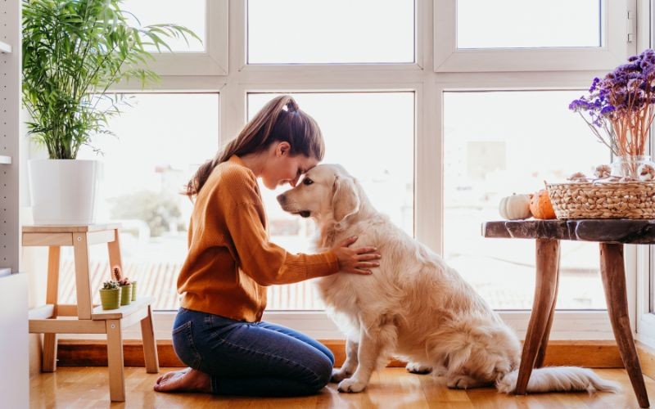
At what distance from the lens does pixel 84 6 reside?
238 cm

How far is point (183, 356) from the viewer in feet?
7.52

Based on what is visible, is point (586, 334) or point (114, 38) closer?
point (114, 38)

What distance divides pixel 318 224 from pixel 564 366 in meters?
1.31

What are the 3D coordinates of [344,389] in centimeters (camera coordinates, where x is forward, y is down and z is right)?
(235, 71, 6)

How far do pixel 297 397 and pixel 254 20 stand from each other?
1747 mm

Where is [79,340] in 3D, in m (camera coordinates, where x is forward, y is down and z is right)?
(2.86, 0.63, -1.15)

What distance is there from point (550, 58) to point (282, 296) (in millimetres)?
1692

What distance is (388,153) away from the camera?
2996 mm

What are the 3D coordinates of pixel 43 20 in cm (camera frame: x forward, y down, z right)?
(234, -70, -108)

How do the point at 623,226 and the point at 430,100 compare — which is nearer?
the point at 623,226

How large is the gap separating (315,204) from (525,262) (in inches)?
47.5

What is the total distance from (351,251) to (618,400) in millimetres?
1112

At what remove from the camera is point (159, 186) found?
303cm

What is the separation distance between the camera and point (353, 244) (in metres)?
2.38

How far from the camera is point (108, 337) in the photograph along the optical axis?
2266 millimetres

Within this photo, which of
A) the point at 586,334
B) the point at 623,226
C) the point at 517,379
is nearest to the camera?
the point at 623,226

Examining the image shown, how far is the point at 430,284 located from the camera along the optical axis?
2379mm

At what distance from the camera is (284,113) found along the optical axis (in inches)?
94.9

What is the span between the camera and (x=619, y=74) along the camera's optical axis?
84.7 inches

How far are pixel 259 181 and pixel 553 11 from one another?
63.4 inches

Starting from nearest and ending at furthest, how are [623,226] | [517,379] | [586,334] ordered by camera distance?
[623,226] < [517,379] < [586,334]

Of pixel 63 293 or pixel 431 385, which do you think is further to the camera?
pixel 63 293
